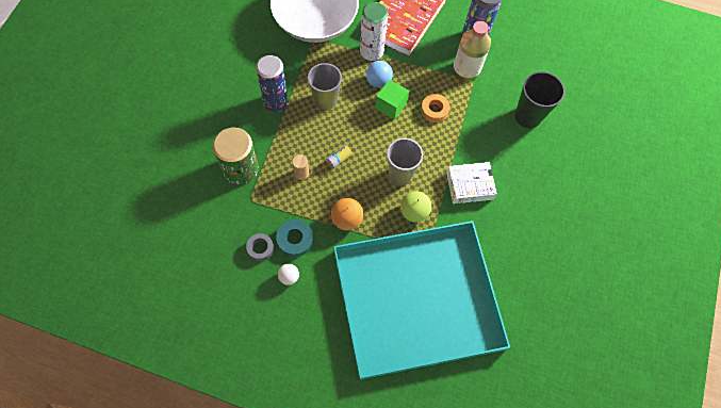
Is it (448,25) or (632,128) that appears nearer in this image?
(632,128)

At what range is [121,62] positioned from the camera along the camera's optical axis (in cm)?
130.0

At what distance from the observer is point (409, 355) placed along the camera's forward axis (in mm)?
1073

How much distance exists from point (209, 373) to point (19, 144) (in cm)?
63.7

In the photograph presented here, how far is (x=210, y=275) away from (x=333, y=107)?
0.444 metres

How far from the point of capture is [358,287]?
1119 mm

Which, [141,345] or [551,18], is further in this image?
[551,18]

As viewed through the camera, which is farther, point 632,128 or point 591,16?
point 591,16

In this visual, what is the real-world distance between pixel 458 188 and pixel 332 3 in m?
0.539

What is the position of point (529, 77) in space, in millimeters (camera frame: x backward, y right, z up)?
(-1197, 342, 255)

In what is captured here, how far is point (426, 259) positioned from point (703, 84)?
760mm

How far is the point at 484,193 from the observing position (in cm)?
117.5

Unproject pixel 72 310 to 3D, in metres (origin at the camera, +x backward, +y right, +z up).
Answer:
(-1.084, -0.540, -0.200)

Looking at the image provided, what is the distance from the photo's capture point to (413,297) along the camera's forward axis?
3.658 feet

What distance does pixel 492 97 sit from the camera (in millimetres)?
1298

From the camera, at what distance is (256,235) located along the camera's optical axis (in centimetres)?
113.5

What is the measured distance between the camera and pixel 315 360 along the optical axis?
1.066 meters
